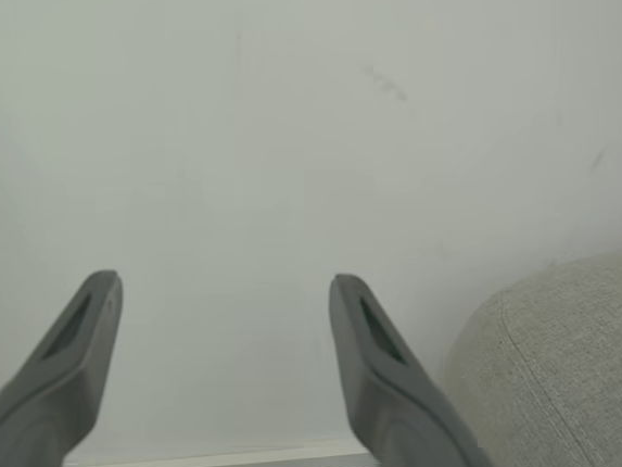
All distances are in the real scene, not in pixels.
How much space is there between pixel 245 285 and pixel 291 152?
129mm

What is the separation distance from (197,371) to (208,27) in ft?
1.05

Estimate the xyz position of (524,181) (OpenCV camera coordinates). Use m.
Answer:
(0.171, -0.042, 0.461)

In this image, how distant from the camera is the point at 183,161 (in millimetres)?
431

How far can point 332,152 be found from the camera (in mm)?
438

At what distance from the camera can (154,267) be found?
1.533ft

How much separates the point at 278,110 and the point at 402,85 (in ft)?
0.31

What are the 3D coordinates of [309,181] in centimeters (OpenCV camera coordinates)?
(-0.3, -4.3, 44.6)

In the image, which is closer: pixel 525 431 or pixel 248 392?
pixel 525 431

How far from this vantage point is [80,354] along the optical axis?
0.270 feet

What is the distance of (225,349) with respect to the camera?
0.51m

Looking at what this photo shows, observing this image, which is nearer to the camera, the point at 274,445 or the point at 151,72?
the point at 151,72

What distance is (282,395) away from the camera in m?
0.54

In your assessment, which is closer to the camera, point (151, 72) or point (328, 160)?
point (151, 72)

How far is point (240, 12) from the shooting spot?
0.39 m

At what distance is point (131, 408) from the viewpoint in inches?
20.95

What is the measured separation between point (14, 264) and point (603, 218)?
51.8 centimetres

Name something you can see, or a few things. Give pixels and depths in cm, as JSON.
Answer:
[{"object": "pale wall", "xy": [236, 40], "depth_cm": 39.7}]
